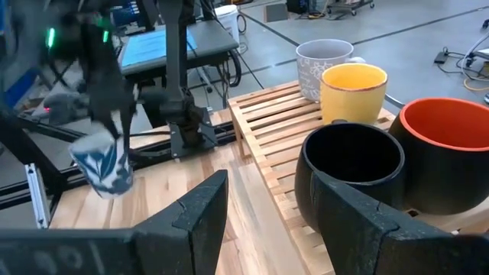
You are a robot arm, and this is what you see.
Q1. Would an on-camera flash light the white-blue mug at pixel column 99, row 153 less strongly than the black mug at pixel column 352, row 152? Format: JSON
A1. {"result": "yes"}

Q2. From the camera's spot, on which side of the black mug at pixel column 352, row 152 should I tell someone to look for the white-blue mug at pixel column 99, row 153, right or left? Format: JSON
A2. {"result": "left"}

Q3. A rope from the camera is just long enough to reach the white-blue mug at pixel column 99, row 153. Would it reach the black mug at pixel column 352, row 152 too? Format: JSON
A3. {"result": "yes"}

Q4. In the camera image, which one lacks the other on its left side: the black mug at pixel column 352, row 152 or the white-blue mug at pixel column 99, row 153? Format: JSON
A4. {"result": "the white-blue mug"}

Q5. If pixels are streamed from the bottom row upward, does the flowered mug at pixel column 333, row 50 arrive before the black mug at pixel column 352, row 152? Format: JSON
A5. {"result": "no"}

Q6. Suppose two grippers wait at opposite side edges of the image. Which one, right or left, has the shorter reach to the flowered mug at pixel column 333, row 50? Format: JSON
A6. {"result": "right"}

